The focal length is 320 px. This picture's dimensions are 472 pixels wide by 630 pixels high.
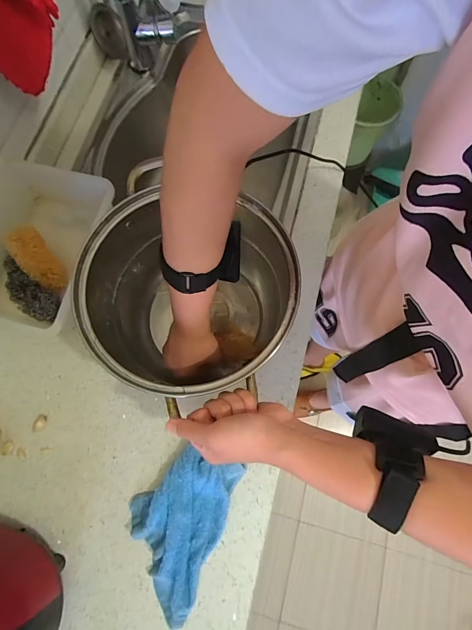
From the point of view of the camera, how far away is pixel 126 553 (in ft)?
1.45

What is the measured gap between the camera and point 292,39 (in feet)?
0.49

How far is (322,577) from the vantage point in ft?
3.79

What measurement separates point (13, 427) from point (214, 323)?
0.34 m

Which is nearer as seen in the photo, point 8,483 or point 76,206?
point 8,483

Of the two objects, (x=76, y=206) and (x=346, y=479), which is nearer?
(x=346, y=479)

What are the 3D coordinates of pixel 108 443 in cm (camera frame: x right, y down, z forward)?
(-18.8, 19.0, 47.9)

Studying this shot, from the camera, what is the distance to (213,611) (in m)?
0.42

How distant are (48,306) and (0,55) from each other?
0.33 metres

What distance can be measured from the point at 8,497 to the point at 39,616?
162mm

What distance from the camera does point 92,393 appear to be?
498mm

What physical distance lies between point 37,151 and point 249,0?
57.9 cm

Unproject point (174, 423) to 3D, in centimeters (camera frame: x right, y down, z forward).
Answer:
(-6.0, 10.7, 32.0)

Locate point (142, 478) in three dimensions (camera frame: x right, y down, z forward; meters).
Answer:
(-0.135, 0.235, 0.466)

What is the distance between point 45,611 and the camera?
37.0 centimetres

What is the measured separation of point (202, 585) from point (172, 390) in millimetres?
292

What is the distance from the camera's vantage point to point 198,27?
2.297ft

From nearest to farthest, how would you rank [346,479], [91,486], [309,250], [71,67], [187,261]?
[346,479] → [187,261] → [91,486] → [309,250] → [71,67]

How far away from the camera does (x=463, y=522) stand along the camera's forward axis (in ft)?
0.75

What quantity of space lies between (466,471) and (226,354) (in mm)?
291

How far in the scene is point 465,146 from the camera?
17.1 cm

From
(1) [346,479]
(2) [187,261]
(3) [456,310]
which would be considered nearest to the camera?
(3) [456,310]

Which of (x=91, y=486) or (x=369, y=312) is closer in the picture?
(x=369, y=312)
